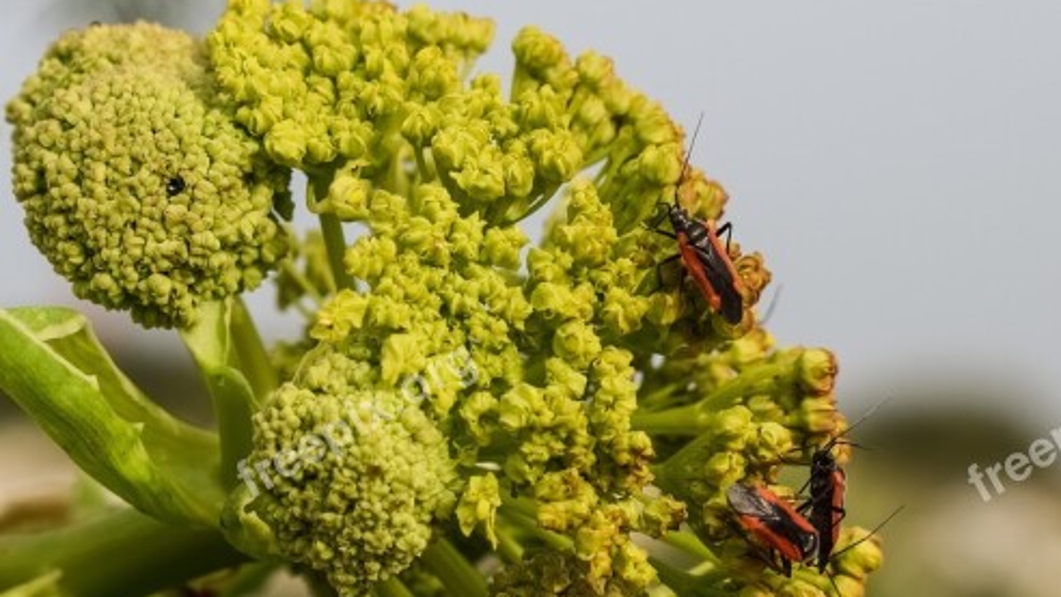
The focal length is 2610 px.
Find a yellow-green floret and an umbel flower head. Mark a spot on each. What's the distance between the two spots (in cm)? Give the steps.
Yellow-green floret: at (141, 175), depth ≈ 32.0 cm
Umbel flower head: at (488, 440), depth ≈ 31.9 cm
Difference across the image ≈ 5.4 cm
Depth difference = 32.0 − 31.9 = 0.1 cm
Distance = √(difference across the image² + depth difference²) = √(5.4² + 0.1²) = 5.4 cm
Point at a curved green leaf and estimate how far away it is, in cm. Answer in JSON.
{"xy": [89, 406], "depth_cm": 31.9}
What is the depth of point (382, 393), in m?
0.31
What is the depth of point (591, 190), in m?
0.32
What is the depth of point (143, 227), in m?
0.32
